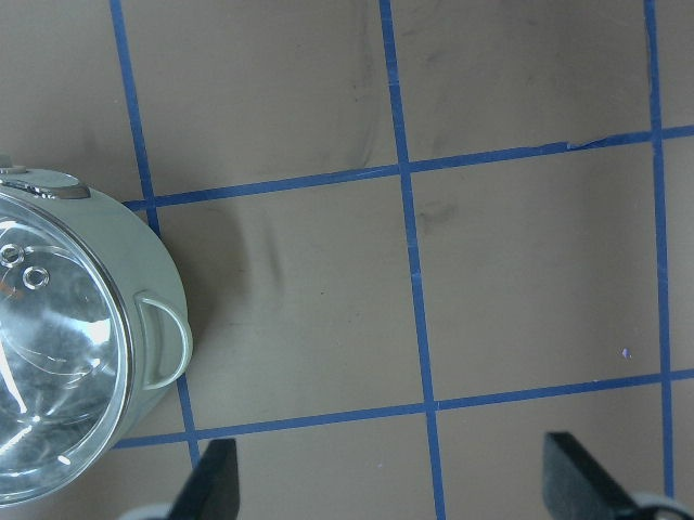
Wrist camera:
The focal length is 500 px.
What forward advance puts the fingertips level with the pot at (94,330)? Around 28.4cm
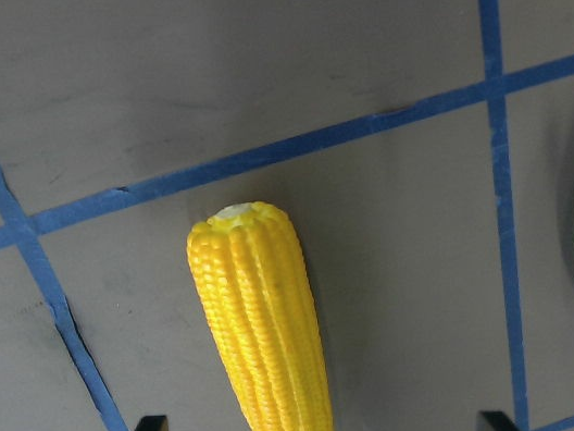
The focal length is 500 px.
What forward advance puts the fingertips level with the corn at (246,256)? Around 5.6cm
